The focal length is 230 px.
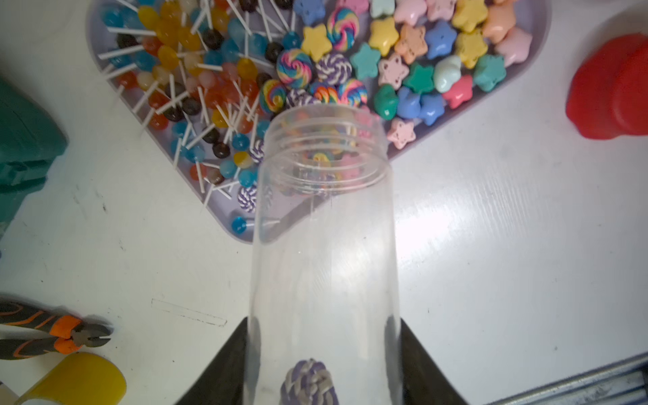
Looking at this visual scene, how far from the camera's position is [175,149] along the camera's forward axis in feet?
0.665

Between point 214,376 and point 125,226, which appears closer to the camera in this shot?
point 214,376

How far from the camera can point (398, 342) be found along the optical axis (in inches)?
3.00

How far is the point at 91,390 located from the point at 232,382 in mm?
359

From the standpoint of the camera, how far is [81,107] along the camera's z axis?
205 millimetres

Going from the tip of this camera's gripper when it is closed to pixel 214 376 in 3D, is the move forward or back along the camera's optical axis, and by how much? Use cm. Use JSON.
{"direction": "back", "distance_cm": 3.1}

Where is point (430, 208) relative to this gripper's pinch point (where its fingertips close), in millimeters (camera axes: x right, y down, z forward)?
(104, -44, 124)

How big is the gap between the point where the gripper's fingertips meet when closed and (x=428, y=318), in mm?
213

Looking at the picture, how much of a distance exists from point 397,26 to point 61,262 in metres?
0.406

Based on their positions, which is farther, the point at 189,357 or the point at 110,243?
the point at 189,357

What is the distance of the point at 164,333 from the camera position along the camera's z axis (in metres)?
0.278

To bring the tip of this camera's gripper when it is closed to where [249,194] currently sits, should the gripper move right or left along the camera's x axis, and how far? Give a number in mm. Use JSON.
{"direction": "left", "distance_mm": 71}

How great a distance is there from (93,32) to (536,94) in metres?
0.362

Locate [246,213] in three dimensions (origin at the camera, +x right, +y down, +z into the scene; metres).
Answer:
(-0.076, 0.011, 0.226)

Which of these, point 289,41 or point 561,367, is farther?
point 561,367

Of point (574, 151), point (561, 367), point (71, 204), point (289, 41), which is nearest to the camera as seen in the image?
point (289, 41)

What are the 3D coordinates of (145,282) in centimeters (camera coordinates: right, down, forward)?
(-20.3, 8.6, 25.7)

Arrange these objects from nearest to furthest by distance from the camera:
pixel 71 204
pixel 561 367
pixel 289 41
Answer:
pixel 289 41 → pixel 71 204 → pixel 561 367

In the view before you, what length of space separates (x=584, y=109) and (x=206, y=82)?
0.302 m

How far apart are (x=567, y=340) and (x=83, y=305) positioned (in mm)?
567

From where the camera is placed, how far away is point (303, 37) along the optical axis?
0.175m

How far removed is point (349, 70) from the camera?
0.571 feet

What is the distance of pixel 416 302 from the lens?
9.86 inches

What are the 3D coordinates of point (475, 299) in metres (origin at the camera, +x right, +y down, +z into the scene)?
(0.166, 0.099, 0.246)

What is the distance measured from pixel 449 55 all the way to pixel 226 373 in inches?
8.72

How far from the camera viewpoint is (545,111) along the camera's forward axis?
191 mm

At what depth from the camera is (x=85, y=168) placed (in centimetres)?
22.1
